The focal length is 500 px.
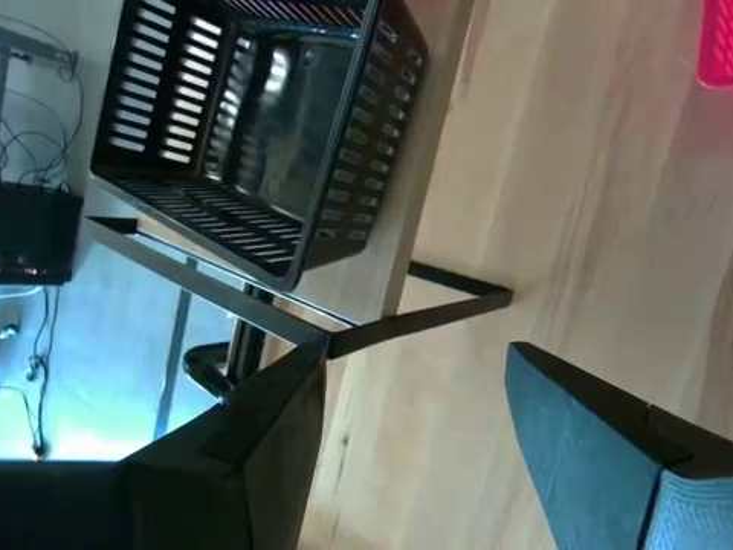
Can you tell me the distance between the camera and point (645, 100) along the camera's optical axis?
280 millimetres

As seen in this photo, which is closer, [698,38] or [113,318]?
[698,38]

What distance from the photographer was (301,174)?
24.2 cm

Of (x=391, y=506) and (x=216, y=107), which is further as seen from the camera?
(x=391, y=506)

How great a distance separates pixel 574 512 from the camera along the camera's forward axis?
0.08 meters

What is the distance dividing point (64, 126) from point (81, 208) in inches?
15.74

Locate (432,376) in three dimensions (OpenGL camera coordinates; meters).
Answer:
(0.049, -0.074, -0.359)

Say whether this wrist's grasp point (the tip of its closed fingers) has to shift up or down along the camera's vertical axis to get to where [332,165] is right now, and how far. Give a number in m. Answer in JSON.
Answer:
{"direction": "up", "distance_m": 0.055}

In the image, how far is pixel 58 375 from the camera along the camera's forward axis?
2605 millimetres

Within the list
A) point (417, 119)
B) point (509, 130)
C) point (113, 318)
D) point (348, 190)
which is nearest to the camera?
point (348, 190)

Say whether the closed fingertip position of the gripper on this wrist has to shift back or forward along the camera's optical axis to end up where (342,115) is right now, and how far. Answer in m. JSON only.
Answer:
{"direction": "forward", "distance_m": 0.045}

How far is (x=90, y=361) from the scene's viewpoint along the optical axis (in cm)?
240.7

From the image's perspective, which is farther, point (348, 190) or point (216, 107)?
point (216, 107)

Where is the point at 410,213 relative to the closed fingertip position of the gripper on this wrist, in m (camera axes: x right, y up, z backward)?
(0.005, 0.045, -0.095)

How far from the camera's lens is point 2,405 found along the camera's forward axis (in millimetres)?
3006

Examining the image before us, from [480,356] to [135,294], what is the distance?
2151mm

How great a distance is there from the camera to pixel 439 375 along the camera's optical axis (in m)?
0.36

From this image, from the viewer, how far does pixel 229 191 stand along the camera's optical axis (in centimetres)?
26.6

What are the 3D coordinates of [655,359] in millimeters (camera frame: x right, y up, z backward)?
(164, -48, -274)

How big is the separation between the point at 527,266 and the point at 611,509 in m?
0.27

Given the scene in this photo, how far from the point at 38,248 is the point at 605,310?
2.76m

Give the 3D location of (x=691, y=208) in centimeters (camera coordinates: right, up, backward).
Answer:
(17.9, 3.7, -26.5)

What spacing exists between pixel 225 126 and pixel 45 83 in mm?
2857

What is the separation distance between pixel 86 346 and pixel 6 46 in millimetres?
1531

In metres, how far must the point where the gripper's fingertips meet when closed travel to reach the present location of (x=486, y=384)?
0.24

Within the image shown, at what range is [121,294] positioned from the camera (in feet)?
7.39

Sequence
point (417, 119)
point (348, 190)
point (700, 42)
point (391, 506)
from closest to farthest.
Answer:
point (348, 190), point (417, 119), point (700, 42), point (391, 506)
